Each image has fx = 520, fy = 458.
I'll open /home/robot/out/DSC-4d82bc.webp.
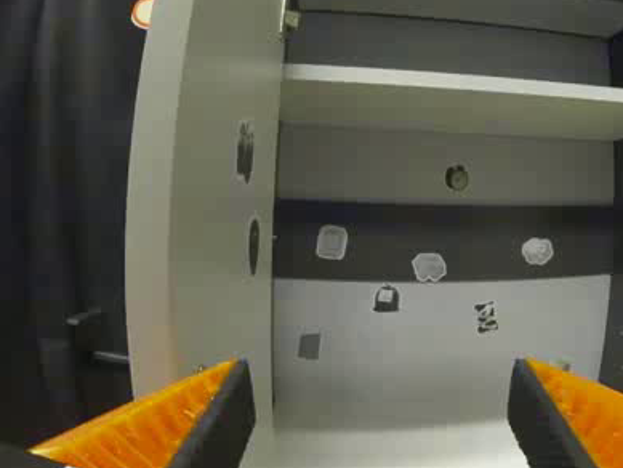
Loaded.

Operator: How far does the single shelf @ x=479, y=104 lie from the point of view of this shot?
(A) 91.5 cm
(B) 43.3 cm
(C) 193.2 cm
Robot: (B) 43.3 cm
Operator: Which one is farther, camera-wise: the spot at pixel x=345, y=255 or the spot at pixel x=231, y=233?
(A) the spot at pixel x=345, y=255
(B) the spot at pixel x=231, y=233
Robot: (A) the spot at pixel x=345, y=255
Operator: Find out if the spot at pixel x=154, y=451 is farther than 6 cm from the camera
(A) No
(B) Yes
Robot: (B) Yes
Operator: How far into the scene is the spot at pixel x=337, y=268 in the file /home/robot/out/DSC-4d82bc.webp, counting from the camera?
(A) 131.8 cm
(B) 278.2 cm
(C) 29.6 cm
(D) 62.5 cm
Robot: (D) 62.5 cm
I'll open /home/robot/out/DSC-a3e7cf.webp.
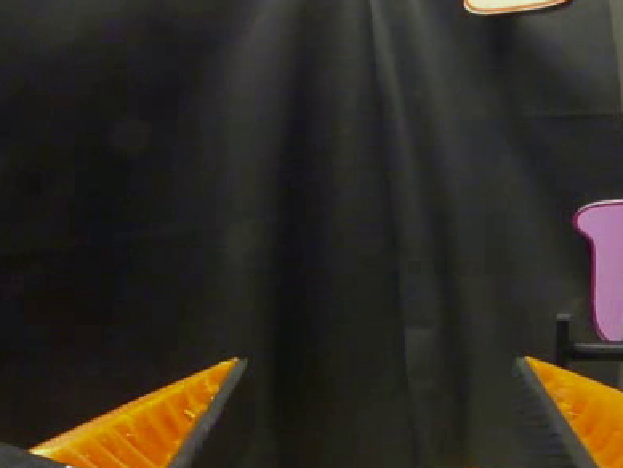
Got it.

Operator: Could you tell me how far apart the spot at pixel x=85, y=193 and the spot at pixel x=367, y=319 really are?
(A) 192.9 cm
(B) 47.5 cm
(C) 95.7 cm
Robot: (B) 47.5 cm
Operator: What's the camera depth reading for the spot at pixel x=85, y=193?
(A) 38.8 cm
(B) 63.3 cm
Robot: (A) 38.8 cm
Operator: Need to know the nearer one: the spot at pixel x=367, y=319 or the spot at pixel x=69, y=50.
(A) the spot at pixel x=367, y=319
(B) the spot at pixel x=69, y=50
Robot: (B) the spot at pixel x=69, y=50
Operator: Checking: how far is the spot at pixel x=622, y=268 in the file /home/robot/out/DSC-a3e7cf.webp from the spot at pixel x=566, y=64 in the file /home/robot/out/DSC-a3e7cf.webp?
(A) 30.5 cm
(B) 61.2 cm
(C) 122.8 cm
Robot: (A) 30.5 cm
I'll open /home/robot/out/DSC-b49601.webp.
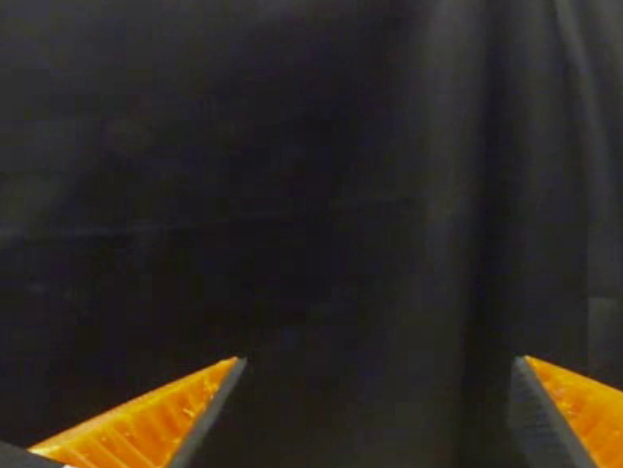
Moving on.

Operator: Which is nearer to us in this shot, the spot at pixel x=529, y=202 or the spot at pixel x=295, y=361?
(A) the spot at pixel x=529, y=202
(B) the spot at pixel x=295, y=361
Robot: (B) the spot at pixel x=295, y=361
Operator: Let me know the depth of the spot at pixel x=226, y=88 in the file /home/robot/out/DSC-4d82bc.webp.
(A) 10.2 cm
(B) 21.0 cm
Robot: (B) 21.0 cm
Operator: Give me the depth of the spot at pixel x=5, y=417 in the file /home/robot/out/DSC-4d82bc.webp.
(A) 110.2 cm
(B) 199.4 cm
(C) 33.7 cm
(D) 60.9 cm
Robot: (D) 60.9 cm
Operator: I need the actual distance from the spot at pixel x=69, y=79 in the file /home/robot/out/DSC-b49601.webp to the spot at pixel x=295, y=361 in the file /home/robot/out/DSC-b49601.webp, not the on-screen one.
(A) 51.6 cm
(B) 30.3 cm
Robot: (B) 30.3 cm
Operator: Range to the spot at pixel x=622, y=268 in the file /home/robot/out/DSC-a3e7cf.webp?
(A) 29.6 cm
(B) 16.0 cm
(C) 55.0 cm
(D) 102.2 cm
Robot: (C) 55.0 cm
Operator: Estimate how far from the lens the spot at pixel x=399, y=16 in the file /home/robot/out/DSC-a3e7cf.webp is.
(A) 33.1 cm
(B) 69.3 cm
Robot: (B) 69.3 cm
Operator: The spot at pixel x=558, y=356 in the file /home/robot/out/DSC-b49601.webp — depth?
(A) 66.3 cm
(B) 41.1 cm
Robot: (A) 66.3 cm
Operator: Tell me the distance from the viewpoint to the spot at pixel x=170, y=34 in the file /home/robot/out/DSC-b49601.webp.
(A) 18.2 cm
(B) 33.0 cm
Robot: (B) 33.0 cm
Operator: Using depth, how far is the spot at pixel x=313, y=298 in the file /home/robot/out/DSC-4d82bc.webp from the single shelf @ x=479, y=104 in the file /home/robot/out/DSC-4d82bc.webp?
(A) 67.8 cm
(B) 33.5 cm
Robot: (B) 33.5 cm
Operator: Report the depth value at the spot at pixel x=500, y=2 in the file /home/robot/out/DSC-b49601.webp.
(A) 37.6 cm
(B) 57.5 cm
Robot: (B) 57.5 cm
